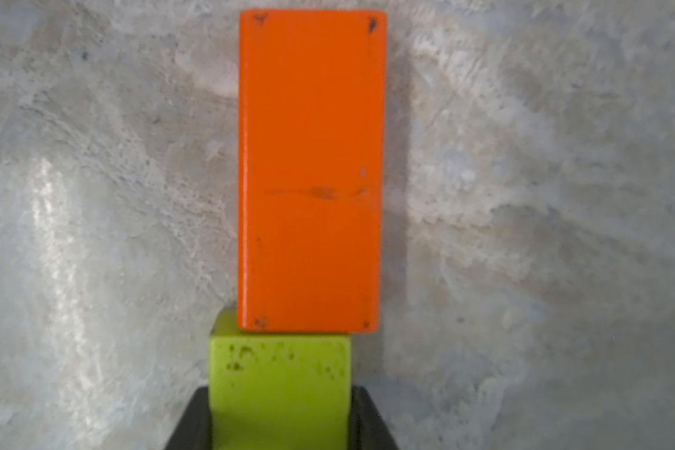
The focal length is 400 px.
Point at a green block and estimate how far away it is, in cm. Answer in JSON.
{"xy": [277, 376], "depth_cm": 8.3}
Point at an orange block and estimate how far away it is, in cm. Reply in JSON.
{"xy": [312, 56], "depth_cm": 7.9}
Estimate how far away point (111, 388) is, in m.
0.099
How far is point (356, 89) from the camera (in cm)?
7.9
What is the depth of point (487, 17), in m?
0.093
